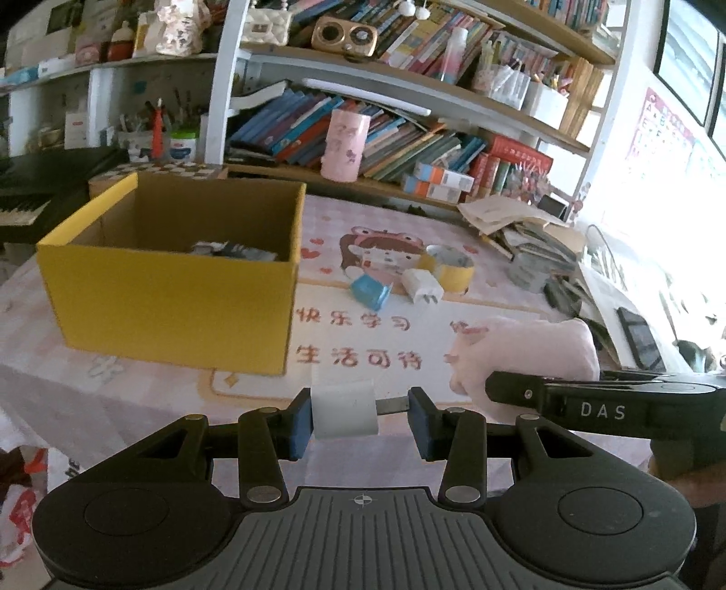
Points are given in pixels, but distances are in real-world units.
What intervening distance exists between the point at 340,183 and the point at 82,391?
2.166ft

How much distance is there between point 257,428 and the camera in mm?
86

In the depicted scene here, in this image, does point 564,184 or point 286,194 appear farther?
point 564,184

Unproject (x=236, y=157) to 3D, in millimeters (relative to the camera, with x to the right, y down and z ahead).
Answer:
(-302, -364, 695)

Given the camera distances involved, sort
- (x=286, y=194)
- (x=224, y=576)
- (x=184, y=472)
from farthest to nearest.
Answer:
(x=286, y=194), (x=184, y=472), (x=224, y=576)

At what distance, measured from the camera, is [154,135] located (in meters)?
0.58

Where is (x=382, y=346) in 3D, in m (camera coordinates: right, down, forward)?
(0.019, 0.037, 0.372)

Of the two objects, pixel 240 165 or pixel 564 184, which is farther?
pixel 564 184

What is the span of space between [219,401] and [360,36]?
72.5 cm

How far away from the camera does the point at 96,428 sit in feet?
0.82

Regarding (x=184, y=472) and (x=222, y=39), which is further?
(x=222, y=39)

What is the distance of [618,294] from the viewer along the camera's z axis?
57.8 centimetres

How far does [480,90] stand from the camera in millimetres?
636

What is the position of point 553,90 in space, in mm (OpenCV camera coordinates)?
(455, -537, 596)

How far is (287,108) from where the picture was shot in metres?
0.68

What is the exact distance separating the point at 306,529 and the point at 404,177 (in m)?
0.83

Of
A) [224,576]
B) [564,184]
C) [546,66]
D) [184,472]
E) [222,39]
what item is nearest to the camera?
[224,576]

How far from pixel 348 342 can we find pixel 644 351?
488mm

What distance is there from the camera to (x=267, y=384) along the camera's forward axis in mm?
292

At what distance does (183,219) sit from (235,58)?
1.401 ft

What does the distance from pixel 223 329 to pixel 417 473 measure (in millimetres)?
237

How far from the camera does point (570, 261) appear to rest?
65.7 cm

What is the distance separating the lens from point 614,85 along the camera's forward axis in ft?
1.84
